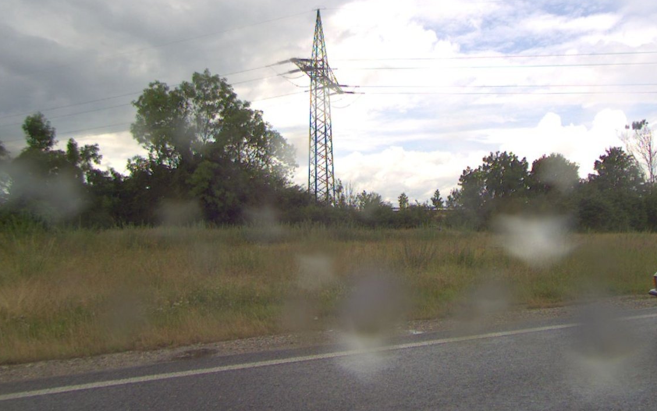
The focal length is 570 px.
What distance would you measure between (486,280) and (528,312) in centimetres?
343

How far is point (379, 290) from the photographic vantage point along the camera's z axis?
10.9 metres

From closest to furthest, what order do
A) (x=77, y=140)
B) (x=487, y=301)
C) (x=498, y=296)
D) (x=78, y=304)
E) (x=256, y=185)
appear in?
1. (x=78, y=304)
2. (x=487, y=301)
3. (x=498, y=296)
4. (x=77, y=140)
5. (x=256, y=185)

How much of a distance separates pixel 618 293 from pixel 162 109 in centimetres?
3732

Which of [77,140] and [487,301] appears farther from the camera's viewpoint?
[77,140]

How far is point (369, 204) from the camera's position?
61271 mm

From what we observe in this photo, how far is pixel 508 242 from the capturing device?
18083mm

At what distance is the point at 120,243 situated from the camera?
81.5 feet

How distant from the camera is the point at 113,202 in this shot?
49260mm

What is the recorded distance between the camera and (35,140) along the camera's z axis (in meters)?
40.3

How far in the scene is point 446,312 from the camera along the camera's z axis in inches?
351

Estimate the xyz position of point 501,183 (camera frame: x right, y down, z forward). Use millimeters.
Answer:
(24004, -2970, 79973)

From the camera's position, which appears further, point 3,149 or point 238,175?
point 3,149

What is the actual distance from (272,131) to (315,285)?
40.4 metres

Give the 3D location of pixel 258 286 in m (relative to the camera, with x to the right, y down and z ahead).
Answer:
(-1.30, 1.42, 10.47)

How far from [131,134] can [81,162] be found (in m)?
4.89

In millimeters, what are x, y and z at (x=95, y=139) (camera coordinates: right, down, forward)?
(-19860, -5386, 48521)

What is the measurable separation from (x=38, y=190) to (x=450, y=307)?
37.7 metres

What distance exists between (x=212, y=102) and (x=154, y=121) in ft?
16.1

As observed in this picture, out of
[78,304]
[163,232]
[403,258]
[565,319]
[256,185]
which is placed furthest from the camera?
[256,185]

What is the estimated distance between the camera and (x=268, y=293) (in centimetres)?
1026

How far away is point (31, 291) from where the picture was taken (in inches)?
358

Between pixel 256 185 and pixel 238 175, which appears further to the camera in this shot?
pixel 256 185
